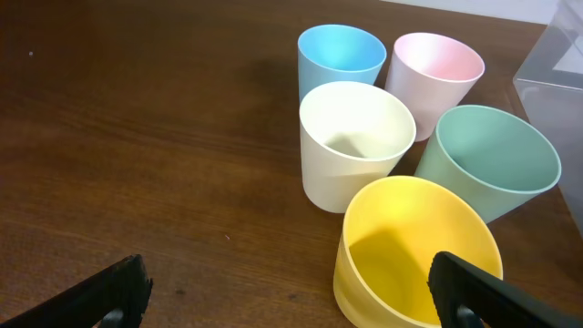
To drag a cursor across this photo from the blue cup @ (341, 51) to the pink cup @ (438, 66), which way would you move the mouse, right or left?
right

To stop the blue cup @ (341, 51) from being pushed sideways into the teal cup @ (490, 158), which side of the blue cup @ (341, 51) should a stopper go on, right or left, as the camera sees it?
right

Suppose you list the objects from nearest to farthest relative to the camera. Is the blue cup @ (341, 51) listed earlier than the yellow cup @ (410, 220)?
no

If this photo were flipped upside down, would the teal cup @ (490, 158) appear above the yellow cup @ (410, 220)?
no

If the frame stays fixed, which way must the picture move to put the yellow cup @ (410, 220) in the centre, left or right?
left

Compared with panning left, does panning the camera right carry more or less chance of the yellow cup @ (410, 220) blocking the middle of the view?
more

